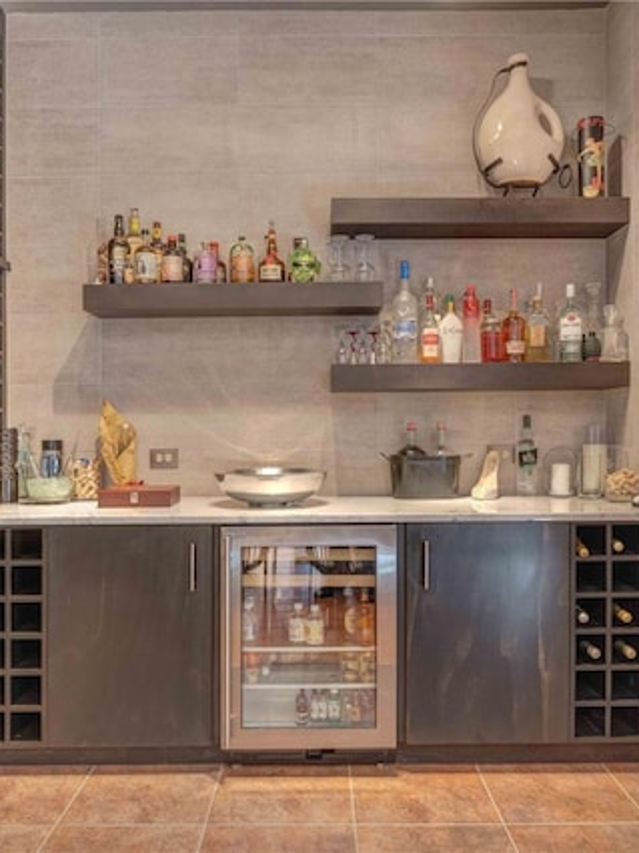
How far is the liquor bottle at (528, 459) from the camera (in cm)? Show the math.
Endpoints: (527, 413), (527, 495)
Actual span ≈ 33.6 cm
Span in the image = 495 - 413 = 82 px
Focal length ≈ 660 px
Distance from the camera = focal length × actual span / span in the image = 660 × 33.6 / 82 = 270.4 cm
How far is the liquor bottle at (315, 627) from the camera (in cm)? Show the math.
Endpoints: (315, 603), (315, 645)
Actual span ≈ 14.5 cm
Span in the image = 645 - 603 = 42 px
Distance from the camera = focal length × actual span / span in the image = 660 × 14.5 / 42 = 227.9 cm
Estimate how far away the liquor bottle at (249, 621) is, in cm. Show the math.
Endpoints: (251, 593), (249, 643)
Actual span ≈ 17.2 cm
Span in the image = √((251 - 249)² + (643 - 593)²) = 50 px
Distance from the camera = focal length × actual span / span in the image = 660 × 17.2 / 50 = 227.0 cm
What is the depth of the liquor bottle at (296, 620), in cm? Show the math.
Endpoints: (296, 602), (298, 644)
Actual span ≈ 14.4 cm
Span in the image = √((298 - 296)² + (644 - 602)²) = 42 px
Distance from the camera = focal length × actual span / span in the image = 660 × 14.4 / 42 = 226.3 cm
